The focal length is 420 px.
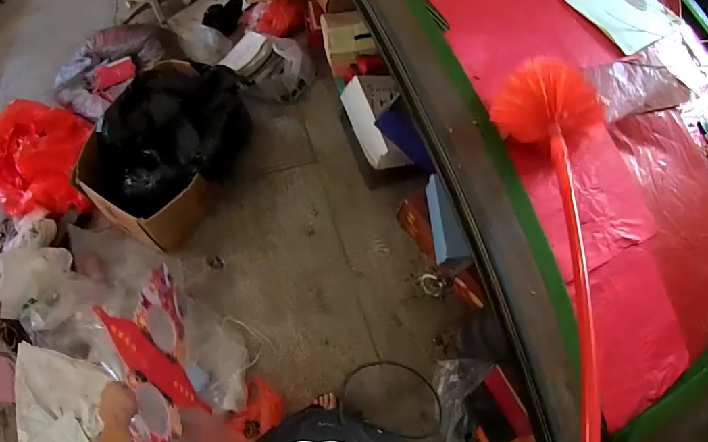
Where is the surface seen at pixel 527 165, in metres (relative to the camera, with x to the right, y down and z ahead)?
(0.337, -0.118, 0.765)

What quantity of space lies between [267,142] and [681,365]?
61.12 inches

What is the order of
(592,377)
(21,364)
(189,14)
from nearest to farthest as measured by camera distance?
(592,377) → (21,364) → (189,14)

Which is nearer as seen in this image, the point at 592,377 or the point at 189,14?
the point at 592,377

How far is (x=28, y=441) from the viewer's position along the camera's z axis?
3.183 feet

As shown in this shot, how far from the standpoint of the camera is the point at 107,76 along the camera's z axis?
1507mm

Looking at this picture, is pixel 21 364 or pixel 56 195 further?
pixel 56 195

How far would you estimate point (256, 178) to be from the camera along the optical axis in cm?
159.2

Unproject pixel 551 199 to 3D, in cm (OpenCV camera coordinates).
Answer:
(37.7, -5.1, 73.8)

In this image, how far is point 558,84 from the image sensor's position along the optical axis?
65.8cm

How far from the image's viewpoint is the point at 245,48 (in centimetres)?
159.8

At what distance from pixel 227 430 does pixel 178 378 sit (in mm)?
370

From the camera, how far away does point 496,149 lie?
27.86 inches

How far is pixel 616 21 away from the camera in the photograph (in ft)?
3.170

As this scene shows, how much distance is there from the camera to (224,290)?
4.559ft

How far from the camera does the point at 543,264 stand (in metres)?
0.639

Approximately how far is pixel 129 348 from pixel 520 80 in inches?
34.55

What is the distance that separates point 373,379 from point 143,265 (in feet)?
2.882

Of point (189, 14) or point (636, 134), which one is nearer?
point (636, 134)

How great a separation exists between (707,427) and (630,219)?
1.519 metres

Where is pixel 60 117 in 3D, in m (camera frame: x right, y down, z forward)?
(-1.328, -0.530, 1.521)

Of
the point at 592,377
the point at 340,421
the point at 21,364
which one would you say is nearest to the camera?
the point at 592,377

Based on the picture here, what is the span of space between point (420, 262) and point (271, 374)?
638 millimetres
